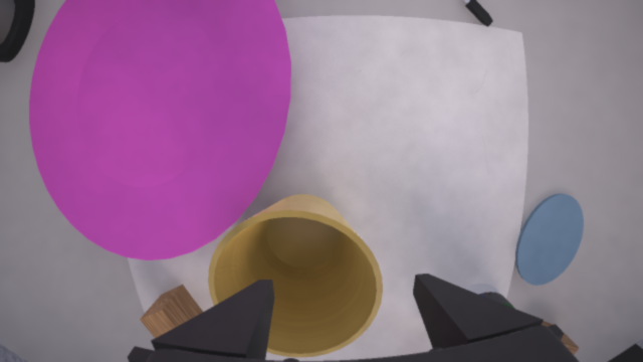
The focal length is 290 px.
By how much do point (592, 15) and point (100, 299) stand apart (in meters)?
0.58

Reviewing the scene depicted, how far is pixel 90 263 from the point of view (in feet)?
0.72

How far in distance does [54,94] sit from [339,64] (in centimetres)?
24.6

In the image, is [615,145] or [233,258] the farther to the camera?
[615,145]

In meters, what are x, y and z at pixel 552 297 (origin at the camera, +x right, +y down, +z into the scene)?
(0.243, 0.122, 0.226)

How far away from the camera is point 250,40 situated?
17.1cm

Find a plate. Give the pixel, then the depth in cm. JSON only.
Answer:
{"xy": [159, 118], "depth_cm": 19.0}

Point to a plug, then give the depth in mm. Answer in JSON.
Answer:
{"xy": [478, 12], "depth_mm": 173}

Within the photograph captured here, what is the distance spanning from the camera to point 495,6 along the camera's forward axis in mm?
177

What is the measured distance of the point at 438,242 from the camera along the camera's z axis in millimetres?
212

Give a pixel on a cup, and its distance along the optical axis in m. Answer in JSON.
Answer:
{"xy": [302, 275], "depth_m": 0.203}

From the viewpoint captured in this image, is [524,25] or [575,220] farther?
[575,220]

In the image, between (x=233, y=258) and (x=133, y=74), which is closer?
(x=233, y=258)

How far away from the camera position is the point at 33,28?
6.80 inches

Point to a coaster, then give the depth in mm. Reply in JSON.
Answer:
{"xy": [550, 239], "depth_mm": 209}

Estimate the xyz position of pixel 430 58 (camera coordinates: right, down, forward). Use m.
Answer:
(0.077, -0.086, 0.186)

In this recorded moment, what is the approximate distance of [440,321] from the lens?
0.08 meters

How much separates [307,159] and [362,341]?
0.16 meters

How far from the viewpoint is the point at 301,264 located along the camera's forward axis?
21.1 centimetres

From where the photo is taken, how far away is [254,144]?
18.0cm

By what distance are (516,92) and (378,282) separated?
183 millimetres
